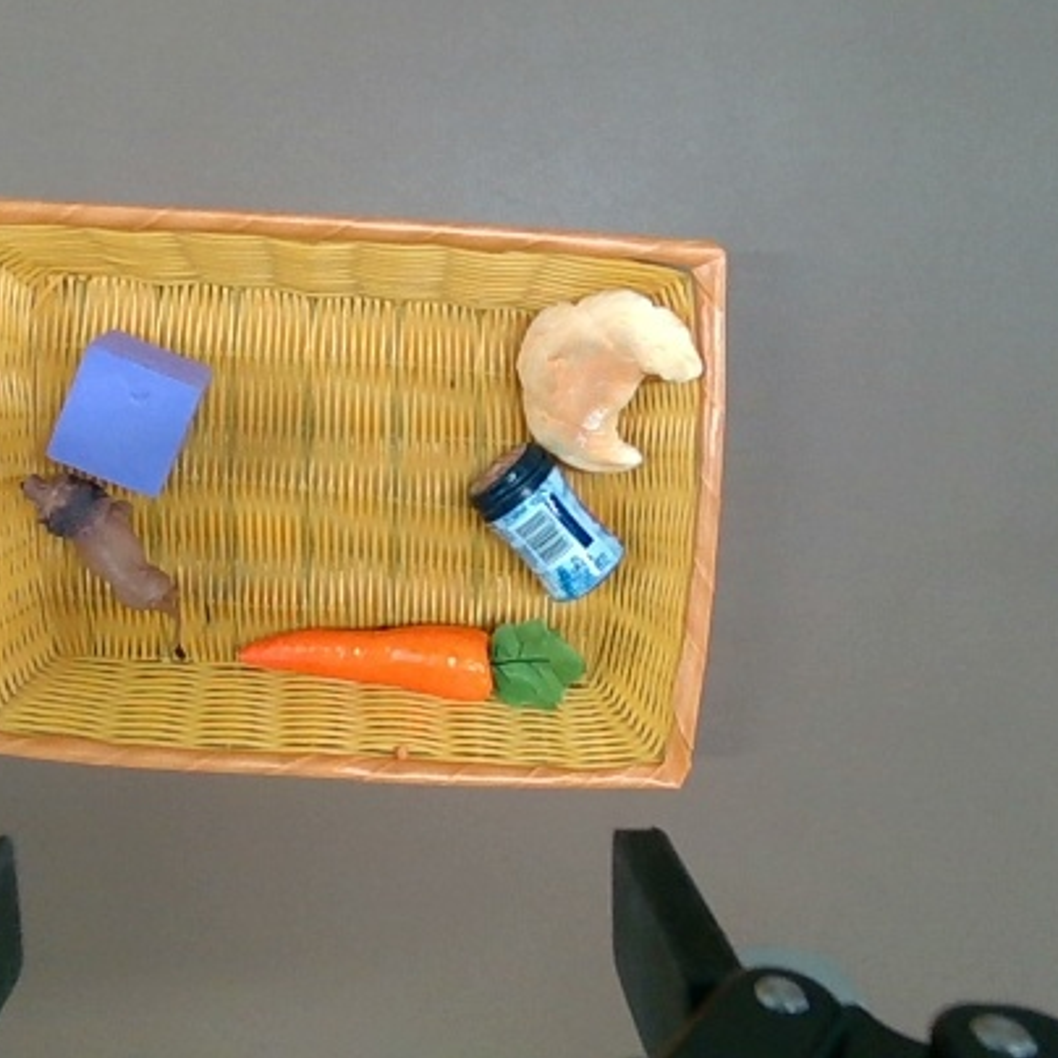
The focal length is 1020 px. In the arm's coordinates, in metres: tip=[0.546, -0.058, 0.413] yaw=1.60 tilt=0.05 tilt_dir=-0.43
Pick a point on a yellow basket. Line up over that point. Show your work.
Yellow basket: at (360, 341)
Where the gripper would land: (375, 468)
Gap right in the image ≈ -0.007 m
Gap up in the image ≈ 0.070 m
Image right, in the arm's axes = (cos(yaw), sin(yaw)) = (cos(1.60), sin(1.60)) = (-0.029, 1.000)
Image up, in the arm's axes = (-sin(yaw), cos(yaw)) = (-1.000, -0.029)
Move = gap right * image right + gap up * image up = -0.007 * (-0.029, 1.000) + 0.070 * (-1.000, -0.029) = (-0.070, -0.009) m
New position = tip + move = (0.546, -0.058) + (-0.070, -0.009) = (0.476, -0.067) m
Length of the move = sqrt((-0.070)^2 + (-0.009)^2) = 0.071 m
Lined up before moving (within 0.02 m)? 0.071 >= 0.02, so no
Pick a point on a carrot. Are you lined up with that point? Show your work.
Carrot: at (436, 658)
Where the gripper would land: (375, 468)
Gap right in the image ≈ 0.032 m
Gap up in the image ≈ -0.101 m
Image right, in the arm's axes = (cos(yaw), sin(yaw)) = (cos(1.60), sin(1.60)) = (-0.029, 1.000)
Image up, in the arm's axes = (-sin(yaw), cos(yaw)) = (-1.000, -0.029)
Move = gap right * image right + gap up * image up = 0.032 * (-0.029, 1.000) + (-0.101) * (-1.000, -0.029) = (0.100, 0.035) m
New position = tip + move = (0.546, -0.058) + (0.100, 0.035) = (0.646, -0.023) m
Length of the move = sqrt(0.100^2 + 0.035^2) = 0.106 m
Lined up (within 0.02 m)? 0.106 >= 0.02, so no
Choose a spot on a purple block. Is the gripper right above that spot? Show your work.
Purple block: at (121, 433)
Where the gripper would land: (375, 468)
Gap right in the image ≈ -0.123 m
Gap up in the image ≈ 0.029 m
Image right, in the arm's axes = (cos(yaw), sin(yaw)) = (cos(1.60), sin(1.60)) = (-0.029, 1.000)
Image up, in the arm's axes = (-sin(yaw), cos(yaw)) = (-1.000, -0.029)
Move = gap right * image right + gap up * image up = -0.123 * (-0.029, 1.000) + 0.029 * (-1.000, -0.029) = (-0.025, -0.124) m
New position = tip + move = (0.546, -0.058) + (-0.025, -0.124) = (0.521, -0.182) m
Length of the move = sqrt((-0.025)^2 + (-0.124)^2) = 0.126 m
Lined up (within 0.02 m)? 0.126 >= 0.02, so no
